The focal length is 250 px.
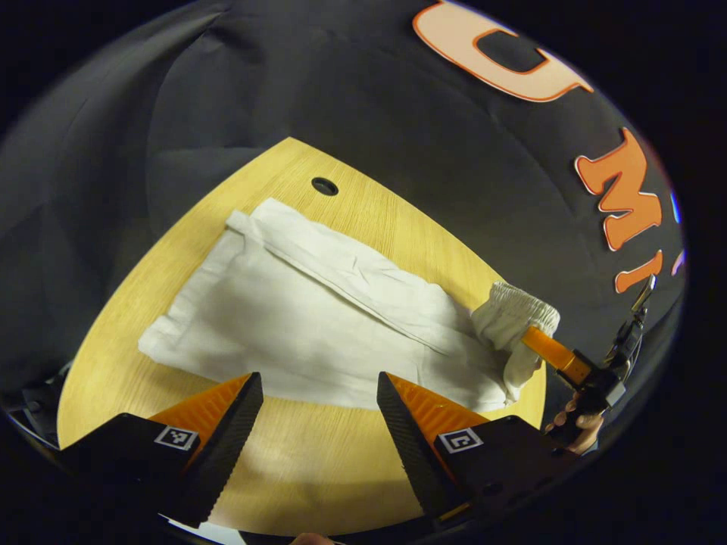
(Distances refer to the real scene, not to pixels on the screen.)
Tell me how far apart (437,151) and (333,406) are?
53.3cm

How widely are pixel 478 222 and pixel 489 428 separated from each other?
0.603 metres

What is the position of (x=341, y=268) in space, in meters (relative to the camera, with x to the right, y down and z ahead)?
(-0.028, -0.006, 0.306)

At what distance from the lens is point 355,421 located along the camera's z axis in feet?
0.731

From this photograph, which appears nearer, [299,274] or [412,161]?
[299,274]

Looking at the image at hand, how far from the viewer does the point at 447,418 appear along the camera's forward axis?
0.293ft

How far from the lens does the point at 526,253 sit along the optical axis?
60.5cm

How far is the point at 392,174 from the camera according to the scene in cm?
51.8

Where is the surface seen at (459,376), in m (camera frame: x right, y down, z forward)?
(0.155, 0.177, 0.322)

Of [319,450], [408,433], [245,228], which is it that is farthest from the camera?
[245,228]

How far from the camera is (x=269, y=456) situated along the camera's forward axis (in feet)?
0.515

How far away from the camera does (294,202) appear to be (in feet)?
1.157

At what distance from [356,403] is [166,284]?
0.814ft

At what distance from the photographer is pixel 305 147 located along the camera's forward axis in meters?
0.470

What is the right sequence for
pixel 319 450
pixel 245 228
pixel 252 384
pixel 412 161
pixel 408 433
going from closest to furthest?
pixel 408 433
pixel 252 384
pixel 319 450
pixel 245 228
pixel 412 161

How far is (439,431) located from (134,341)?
0.249 metres

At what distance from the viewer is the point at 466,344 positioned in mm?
364

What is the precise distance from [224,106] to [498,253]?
833 mm

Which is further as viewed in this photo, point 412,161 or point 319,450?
point 412,161

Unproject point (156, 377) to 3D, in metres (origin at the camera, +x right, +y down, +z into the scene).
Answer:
(-0.178, 0.108, 0.136)

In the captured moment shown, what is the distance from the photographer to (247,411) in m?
0.097

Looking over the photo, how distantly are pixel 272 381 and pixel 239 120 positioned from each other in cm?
58.9

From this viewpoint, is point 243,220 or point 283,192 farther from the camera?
point 283,192
